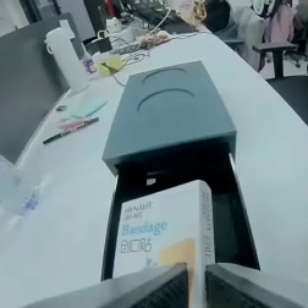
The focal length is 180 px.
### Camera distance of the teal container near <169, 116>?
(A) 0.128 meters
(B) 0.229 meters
B

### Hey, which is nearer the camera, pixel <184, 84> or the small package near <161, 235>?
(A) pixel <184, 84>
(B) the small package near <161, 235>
B

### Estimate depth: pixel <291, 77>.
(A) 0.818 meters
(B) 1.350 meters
A

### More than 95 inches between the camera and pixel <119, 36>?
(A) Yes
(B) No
B

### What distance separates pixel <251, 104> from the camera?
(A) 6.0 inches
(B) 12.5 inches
B

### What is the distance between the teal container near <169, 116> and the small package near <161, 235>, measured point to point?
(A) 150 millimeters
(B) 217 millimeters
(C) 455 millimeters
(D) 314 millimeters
A

